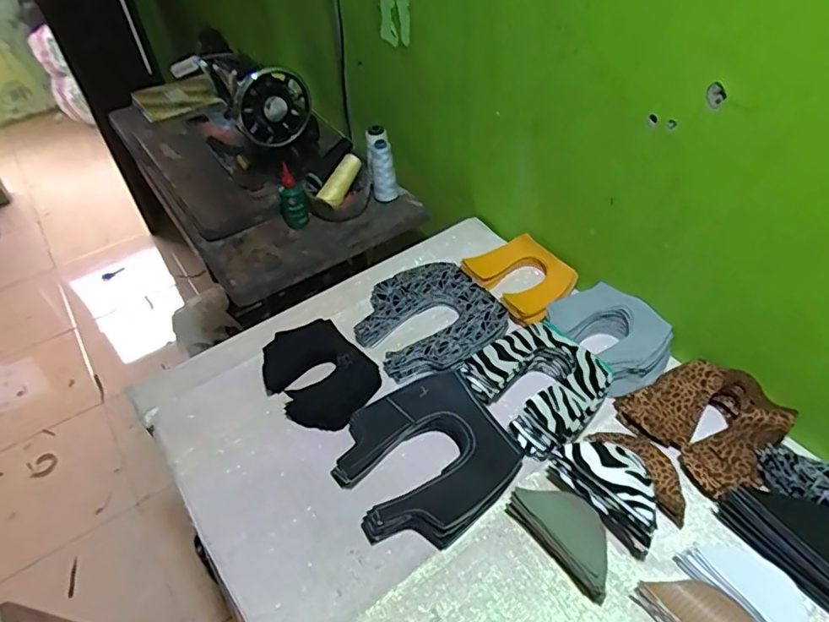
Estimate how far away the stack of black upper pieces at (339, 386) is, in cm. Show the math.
Edges: (275, 335), (355, 411)
Physical span ≈ 14.9 cm
Span in the image = √((355 - 275)² + (411 - 335)²) = 110 px
Focal length ≈ 560 px
Depth = focal length × physical span / span in the image = 560 × 14.9 / 110 = 75.9 cm
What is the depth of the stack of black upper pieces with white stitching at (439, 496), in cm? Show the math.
Edges: (361, 527), (494, 416)
Physical span ≈ 20.0 cm
Span in the image = √((494 - 361)² + (527 - 416)²) = 173 px
Depth = focal length × physical span / span in the image = 560 × 20.0 / 173 = 64.7 cm
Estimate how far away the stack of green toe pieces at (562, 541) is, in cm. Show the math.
Edges: (512, 492), (605, 593)
Physical span ≈ 13.9 cm
Span in the image = √((605 - 512)² + (593 - 492)²) = 137 px
Depth = focal length × physical span / span in the image = 560 × 13.9 / 137 = 56.8 cm
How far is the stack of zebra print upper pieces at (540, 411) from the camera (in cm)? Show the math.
Edges: (495, 340), (579, 436)
Physical span ≈ 15.9 cm
Span in the image = √((579 - 495)² + (436 - 340)²) = 128 px
Depth = focal length × physical span / span in the image = 560 × 15.9 / 128 = 69.6 cm
